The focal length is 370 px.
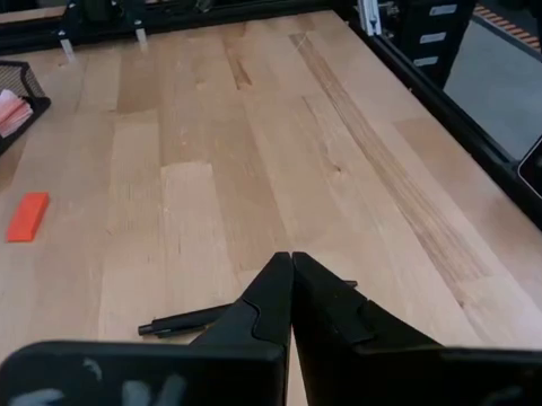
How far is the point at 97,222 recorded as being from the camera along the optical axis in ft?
0.966

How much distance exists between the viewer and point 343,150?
0.354 metres

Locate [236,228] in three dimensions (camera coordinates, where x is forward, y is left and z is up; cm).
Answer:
(29.0, 2.8, -2.0)

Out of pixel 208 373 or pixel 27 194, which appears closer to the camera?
pixel 208 373

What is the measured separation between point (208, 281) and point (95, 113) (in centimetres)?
26.4

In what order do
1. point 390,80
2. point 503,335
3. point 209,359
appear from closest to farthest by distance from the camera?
point 209,359 < point 503,335 < point 390,80

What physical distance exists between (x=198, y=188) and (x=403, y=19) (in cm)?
50.0

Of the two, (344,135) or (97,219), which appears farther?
(344,135)

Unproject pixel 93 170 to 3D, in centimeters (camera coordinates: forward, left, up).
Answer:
(33.7, 17.0, 3.1)

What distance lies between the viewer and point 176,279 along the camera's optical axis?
259 millimetres

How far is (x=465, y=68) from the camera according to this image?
80.88 inches

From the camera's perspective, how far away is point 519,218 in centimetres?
29.8

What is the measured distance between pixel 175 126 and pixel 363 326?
0.355 m

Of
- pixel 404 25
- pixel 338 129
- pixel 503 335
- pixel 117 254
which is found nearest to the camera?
pixel 503 335

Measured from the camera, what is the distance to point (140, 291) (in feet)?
0.825

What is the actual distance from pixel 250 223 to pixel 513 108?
194.2 centimetres

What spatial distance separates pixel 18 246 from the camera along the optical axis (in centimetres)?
27.7

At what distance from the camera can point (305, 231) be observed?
28.8 cm

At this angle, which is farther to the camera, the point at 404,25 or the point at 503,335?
the point at 404,25

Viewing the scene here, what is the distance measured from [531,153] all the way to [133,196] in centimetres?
32.2

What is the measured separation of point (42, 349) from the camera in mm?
34

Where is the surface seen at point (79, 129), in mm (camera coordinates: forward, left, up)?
(382, 208, 80)

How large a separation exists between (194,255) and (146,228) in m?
0.050
